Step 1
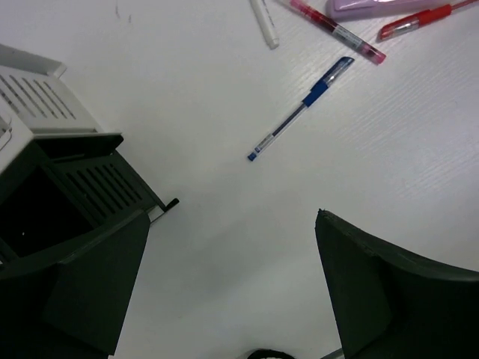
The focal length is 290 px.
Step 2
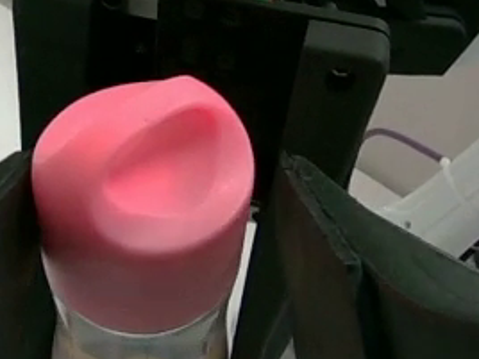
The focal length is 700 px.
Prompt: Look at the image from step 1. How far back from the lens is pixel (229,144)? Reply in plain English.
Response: About 33.7 centimeters from the camera.

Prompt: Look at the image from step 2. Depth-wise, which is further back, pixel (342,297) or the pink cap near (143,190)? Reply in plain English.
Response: It's the pink cap near (143,190).

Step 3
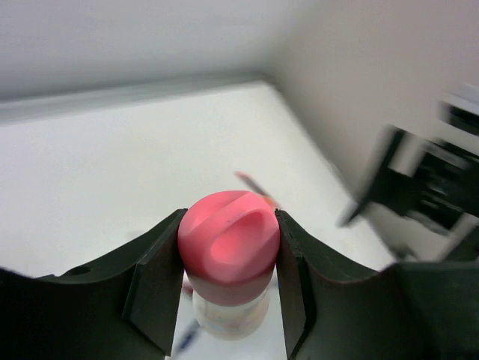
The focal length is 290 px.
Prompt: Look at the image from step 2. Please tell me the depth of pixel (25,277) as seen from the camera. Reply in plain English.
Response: 13.8 centimeters.

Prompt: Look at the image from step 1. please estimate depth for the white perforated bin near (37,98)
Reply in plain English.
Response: 27.5 centimeters from the camera.

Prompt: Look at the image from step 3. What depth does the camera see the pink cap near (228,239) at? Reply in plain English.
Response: The depth is 11.2 centimeters.

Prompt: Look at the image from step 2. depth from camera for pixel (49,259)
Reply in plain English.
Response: Estimated at 13.5 centimeters.

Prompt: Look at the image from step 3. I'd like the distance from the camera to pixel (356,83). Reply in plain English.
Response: I'd say 87.7 centimeters.

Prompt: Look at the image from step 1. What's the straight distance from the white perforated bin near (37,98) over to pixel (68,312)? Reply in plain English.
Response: I get 26.6 centimeters.

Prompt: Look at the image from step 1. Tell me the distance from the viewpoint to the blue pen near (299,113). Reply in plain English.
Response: The blue pen near (299,113) sits about 31.9 centimeters away.

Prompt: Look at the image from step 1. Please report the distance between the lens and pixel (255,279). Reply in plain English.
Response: Pixel (255,279) sits about 36.3 centimeters away.

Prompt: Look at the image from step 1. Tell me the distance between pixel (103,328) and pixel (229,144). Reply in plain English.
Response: The distance is about 25.3 centimeters.

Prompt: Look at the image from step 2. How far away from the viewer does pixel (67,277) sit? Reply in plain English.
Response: It's roughly 13.1 centimeters from the lens.

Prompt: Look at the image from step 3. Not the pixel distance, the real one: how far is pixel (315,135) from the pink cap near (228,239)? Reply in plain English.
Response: Just about 84.7 centimeters.

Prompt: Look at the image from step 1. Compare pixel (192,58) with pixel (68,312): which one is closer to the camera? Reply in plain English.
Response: pixel (68,312)

